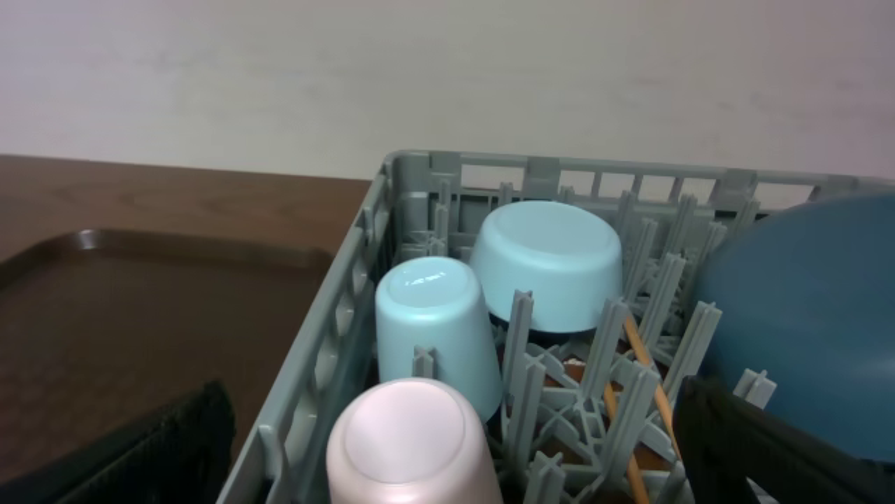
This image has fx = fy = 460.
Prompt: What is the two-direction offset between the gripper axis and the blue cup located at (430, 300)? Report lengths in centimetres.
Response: 0.7 cm left and 4.7 cm down.

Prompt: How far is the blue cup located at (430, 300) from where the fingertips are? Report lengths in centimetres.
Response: 13.4 cm.

